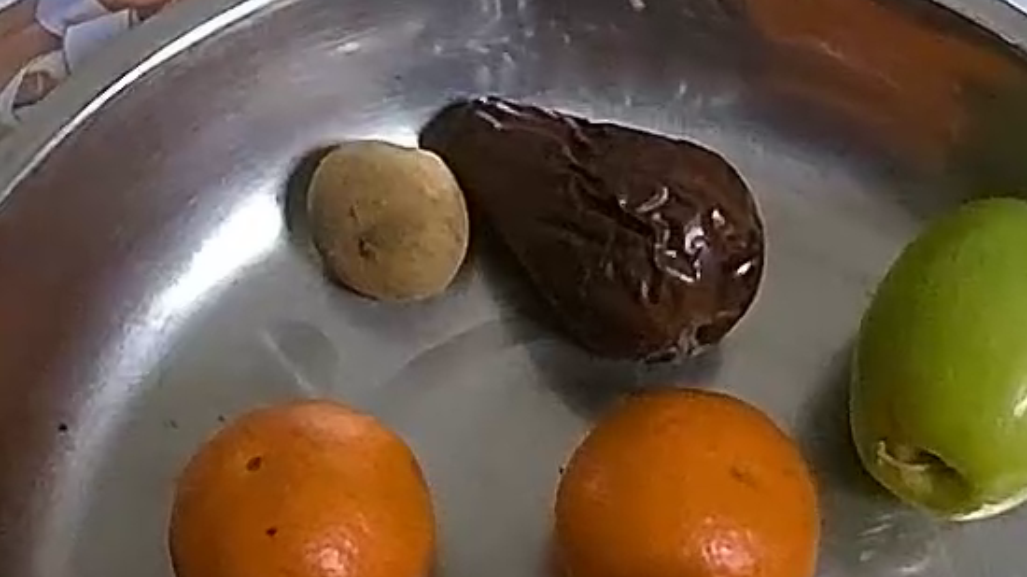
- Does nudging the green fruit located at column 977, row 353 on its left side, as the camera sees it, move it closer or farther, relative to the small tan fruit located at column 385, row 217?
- Farther
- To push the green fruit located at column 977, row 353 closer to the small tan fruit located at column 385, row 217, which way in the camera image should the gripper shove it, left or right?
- Left
